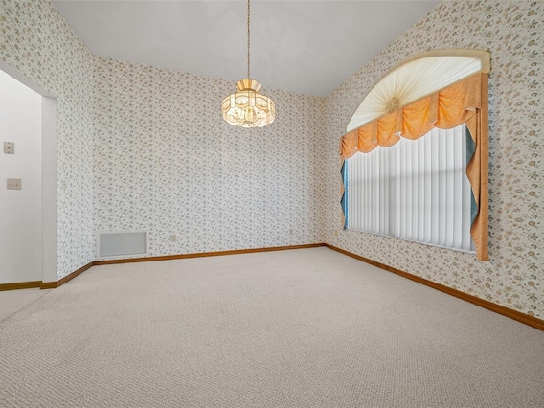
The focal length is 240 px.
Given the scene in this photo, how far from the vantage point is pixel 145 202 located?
3.67 metres

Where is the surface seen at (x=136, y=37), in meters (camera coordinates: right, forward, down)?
(-1.67, 3.02, -2.06)

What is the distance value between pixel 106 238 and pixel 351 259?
3.64m

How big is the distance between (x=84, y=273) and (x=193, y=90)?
3016 millimetres

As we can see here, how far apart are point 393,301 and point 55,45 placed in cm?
425

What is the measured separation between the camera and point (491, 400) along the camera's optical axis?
105cm

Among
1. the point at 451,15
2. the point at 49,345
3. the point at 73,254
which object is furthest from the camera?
the point at 73,254

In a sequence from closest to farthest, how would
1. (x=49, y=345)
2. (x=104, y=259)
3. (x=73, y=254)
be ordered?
(x=49, y=345), (x=73, y=254), (x=104, y=259)

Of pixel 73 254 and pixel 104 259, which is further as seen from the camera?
pixel 104 259

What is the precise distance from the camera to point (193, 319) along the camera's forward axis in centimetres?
185

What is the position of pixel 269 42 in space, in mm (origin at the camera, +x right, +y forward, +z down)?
(-22, 3039, -2041)

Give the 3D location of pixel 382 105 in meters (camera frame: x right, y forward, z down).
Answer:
(1.48, 3.16, -1.31)

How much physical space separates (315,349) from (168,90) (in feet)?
13.0

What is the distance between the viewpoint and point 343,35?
2892 millimetres

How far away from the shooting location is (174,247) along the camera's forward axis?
12.5 ft

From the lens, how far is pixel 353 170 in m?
3.93

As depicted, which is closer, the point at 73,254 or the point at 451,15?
the point at 451,15

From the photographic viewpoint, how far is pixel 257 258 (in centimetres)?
382

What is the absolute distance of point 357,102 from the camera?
12.0 feet

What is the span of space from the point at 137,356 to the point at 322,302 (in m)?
1.43

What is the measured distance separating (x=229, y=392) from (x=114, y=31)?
12.6 feet

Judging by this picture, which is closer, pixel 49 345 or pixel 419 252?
pixel 49 345

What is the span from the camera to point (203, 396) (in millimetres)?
1113
